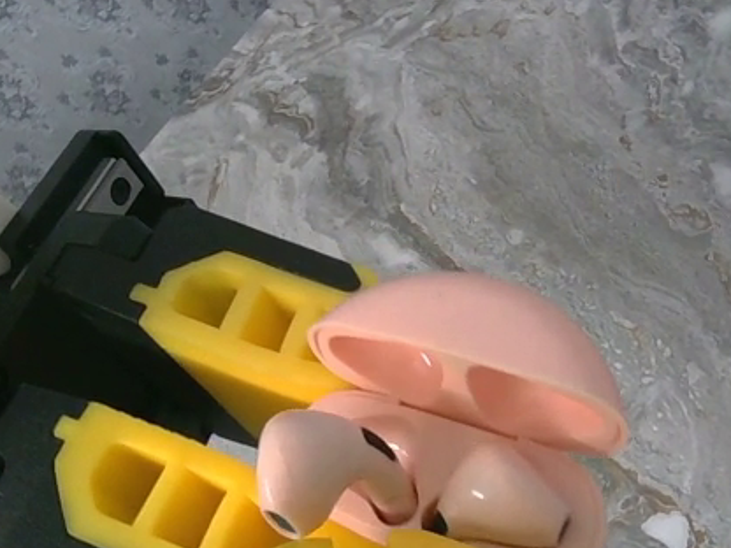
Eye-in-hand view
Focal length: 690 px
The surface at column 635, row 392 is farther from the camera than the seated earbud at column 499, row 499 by 9.8 inches.
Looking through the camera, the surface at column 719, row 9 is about 16.2 inches away.
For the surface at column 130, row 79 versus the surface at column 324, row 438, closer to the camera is the surface at column 324, row 438.
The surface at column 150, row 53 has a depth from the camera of 25.6 inches.
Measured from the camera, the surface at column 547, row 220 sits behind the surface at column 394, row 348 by 12.0 inches.
